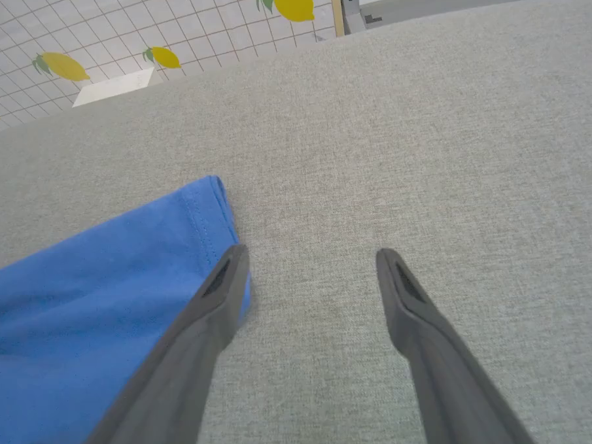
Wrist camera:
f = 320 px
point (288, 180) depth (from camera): 0.21 meters
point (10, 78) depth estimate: 0.81 meters
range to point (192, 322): 0.08 meters
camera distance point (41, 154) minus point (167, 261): 0.11 meters
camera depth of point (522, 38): 0.25 meters
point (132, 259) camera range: 0.19 meters
